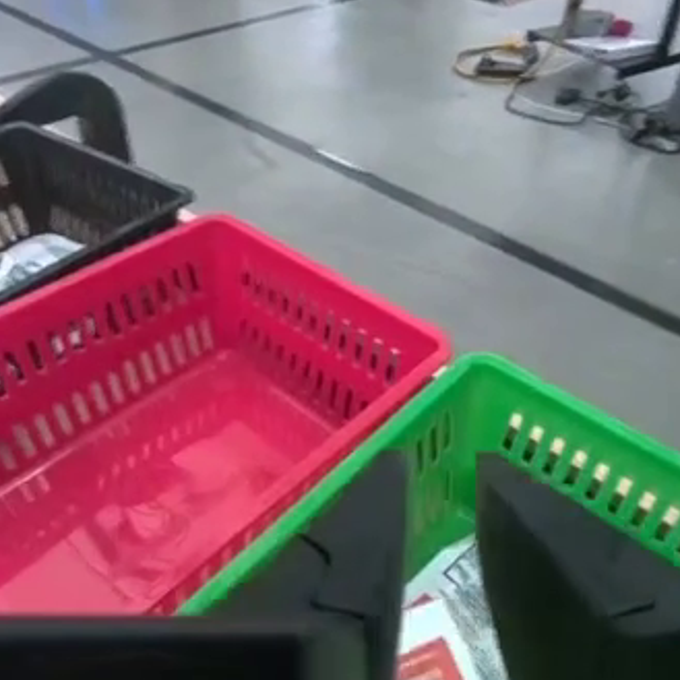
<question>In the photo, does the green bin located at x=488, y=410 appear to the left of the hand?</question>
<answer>no</answer>
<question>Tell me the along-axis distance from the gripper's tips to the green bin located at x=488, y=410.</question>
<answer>0.087 metres</answer>
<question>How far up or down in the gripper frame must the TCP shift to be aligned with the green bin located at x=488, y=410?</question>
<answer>0.029 metres down</answer>
